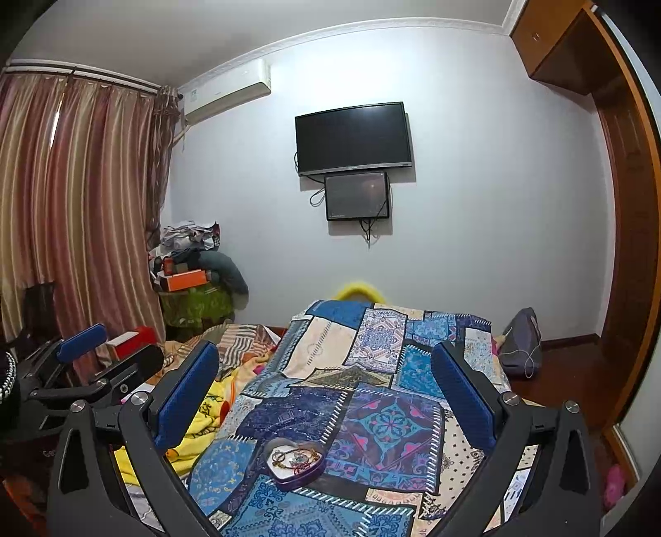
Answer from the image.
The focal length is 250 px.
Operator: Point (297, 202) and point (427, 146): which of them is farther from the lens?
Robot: I think point (297, 202).
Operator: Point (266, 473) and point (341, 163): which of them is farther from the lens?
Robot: I think point (341, 163).
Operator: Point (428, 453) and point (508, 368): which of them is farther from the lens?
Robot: I think point (508, 368).
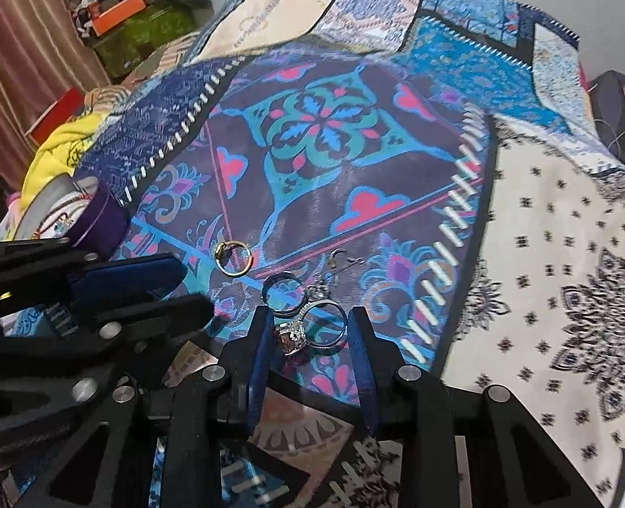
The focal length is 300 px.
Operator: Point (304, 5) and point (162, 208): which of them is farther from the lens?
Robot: I think point (304, 5).
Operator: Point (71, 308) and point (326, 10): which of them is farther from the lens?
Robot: I think point (326, 10).
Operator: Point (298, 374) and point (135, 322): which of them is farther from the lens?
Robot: I think point (298, 374).
